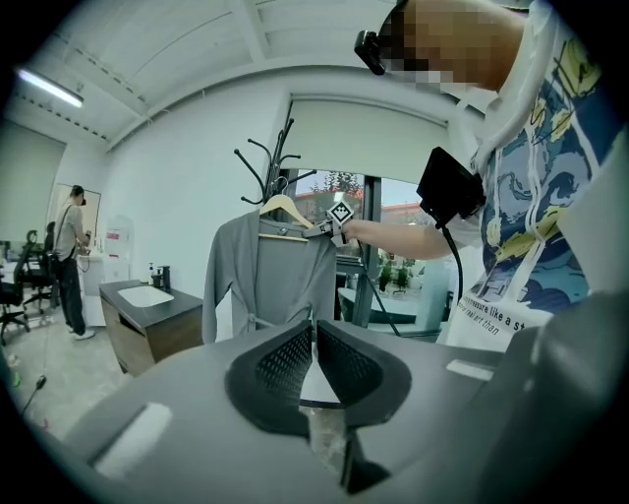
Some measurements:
- So how far away from us is the robe @ column 280, row 277 in this picture?
Options: 78.7 cm | 54.7 cm | 38.0 cm | 113.3 cm
- 54.7 cm
- farther from camera: the spot at column 208, row 204 or the spot at column 452, row 263?
Options: the spot at column 208, row 204 | the spot at column 452, row 263
- the spot at column 452, row 263
- Report the depth value at the spot at column 324, row 268.
Options: 97.7 cm | 55.1 cm
- 55.1 cm
- Need depth of the spot at column 346, row 214 from the camera.
Options: 106.6 cm | 232.3 cm | 48.9 cm
- 48.9 cm
- Check whether the spot at column 431, row 273 lies at a greater depth than the spot at column 201, row 258.
Options: No | Yes
- Yes
- So how far away from us is the spot at column 260, row 265 in this picture?
Options: 34.7 cm | 54.0 cm
- 54.0 cm
- Based on this photo, what's the distance between the robe @ column 280, row 277 and the spot at column 208, row 204?
Options: 18.2 cm | 82.5 cm | 38.8 cm | 175.8 cm
- 82.5 cm
